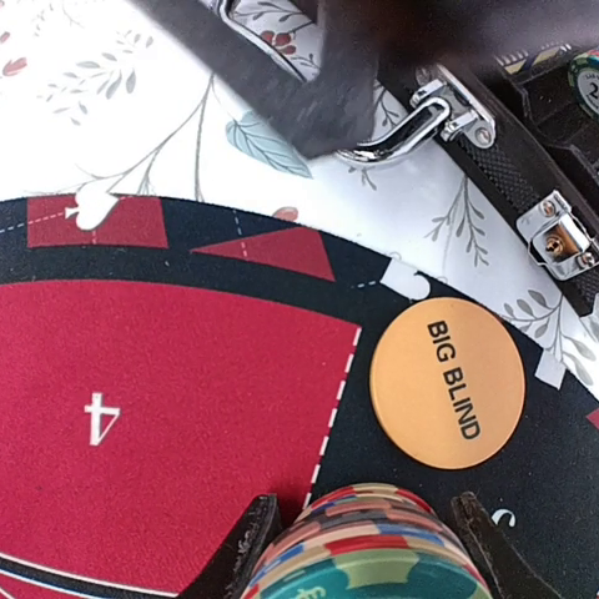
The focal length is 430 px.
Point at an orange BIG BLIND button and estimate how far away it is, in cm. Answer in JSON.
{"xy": [447, 367], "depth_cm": 11.5}
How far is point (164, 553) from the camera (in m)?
0.084
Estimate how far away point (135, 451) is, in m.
0.090
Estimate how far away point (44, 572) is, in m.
0.072
